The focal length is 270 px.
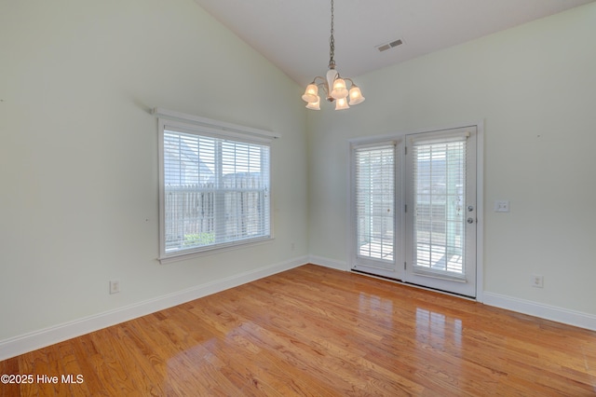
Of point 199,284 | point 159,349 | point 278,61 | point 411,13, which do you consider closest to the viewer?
point 159,349

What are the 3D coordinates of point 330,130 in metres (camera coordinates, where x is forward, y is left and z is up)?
(4.44, -0.52, 1.12)

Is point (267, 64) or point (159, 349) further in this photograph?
point (267, 64)

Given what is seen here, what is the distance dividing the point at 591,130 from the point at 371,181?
224 centimetres

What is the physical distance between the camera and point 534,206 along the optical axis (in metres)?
2.76

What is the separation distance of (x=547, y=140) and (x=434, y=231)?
1.44 metres

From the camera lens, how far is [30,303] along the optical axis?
222cm

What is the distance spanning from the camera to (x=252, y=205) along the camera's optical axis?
12.8 feet

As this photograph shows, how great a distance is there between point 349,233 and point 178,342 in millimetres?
2732

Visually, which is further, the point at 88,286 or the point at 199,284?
the point at 199,284

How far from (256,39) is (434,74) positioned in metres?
2.34

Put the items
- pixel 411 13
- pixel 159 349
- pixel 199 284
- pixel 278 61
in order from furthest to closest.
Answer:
pixel 278 61 > pixel 199 284 > pixel 411 13 > pixel 159 349

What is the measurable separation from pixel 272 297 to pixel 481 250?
8.11 ft

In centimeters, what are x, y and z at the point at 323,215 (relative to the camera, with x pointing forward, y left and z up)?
(457, -43, -29)

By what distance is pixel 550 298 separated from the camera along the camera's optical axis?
8.85 feet

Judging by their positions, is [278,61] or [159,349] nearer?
[159,349]

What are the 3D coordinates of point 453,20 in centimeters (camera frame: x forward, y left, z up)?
(282, -161, 185)

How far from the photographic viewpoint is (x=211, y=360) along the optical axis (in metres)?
2.07

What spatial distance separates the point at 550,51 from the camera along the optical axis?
8.70ft

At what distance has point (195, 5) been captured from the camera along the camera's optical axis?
10.5 feet

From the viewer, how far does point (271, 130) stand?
4102 millimetres

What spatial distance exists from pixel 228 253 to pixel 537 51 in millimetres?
4066

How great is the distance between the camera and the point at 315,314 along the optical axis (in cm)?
283
